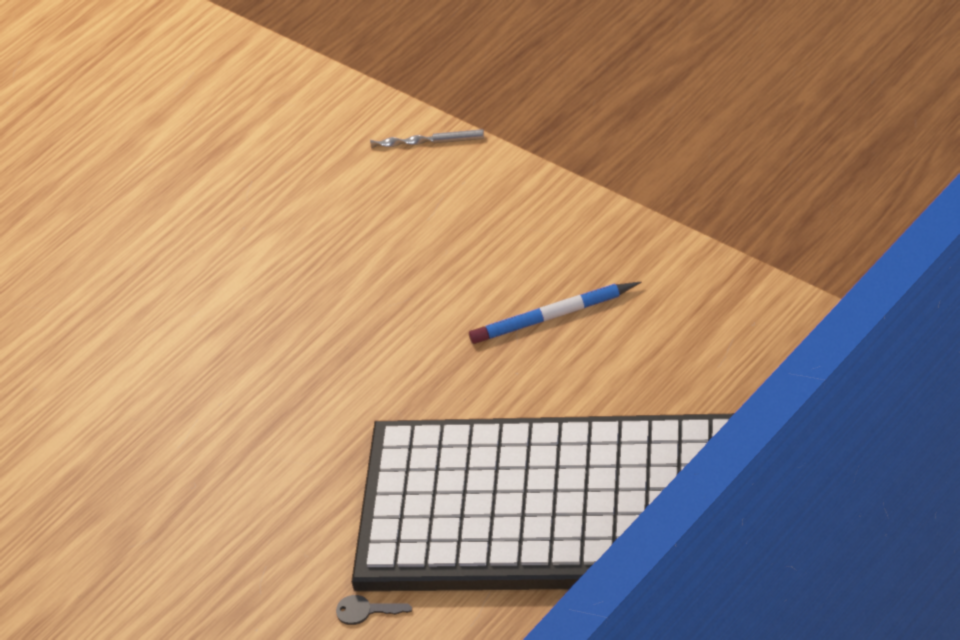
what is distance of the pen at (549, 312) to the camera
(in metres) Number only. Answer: 1.64
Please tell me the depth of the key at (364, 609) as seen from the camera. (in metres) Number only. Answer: 1.50
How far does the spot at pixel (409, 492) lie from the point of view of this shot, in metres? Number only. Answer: 1.54
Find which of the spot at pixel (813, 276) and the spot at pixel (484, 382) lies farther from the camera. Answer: spot at pixel (813, 276)
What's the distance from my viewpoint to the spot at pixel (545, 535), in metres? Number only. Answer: 1.50
